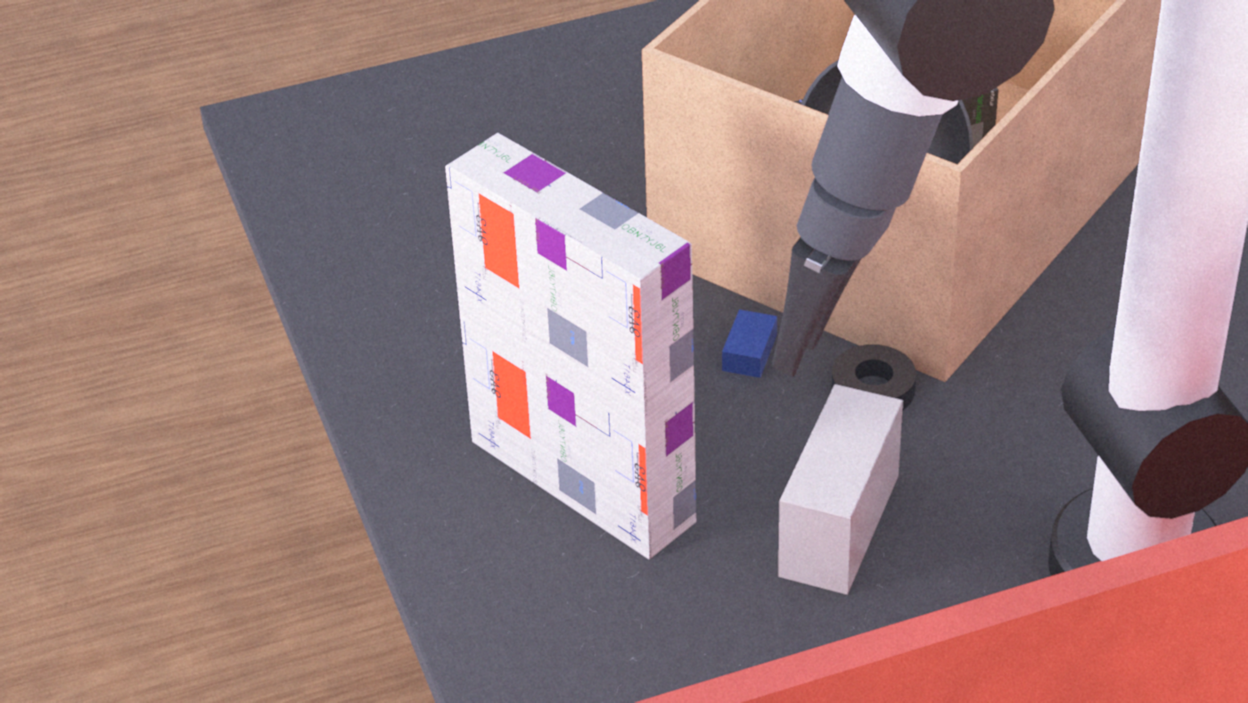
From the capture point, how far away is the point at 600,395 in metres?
1.88

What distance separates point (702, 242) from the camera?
7.126ft

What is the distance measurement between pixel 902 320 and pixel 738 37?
11.99 inches

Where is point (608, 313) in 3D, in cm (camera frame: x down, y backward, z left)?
(-2.7, -181.1, 1.1)

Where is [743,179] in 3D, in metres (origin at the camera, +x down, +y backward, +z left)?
(-0.143, -2.095, -0.099)

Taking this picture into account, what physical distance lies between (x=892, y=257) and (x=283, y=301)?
1.760ft

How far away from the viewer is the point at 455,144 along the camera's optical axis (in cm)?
235.3

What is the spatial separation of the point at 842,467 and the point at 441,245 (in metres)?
0.51

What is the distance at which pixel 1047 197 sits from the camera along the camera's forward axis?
2.13 meters

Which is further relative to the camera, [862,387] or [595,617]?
[862,387]

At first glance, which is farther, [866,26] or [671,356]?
[671,356]

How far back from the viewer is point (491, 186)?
6.050ft

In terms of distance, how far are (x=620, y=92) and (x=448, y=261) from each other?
289 mm

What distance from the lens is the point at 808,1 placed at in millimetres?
2284

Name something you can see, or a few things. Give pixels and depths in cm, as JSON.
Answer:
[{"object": "block", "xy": [749, 343], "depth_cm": 210.1}]

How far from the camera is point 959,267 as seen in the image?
6.624 ft

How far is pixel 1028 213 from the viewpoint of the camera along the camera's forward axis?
210.6 centimetres

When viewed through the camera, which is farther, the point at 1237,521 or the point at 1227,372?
the point at 1227,372
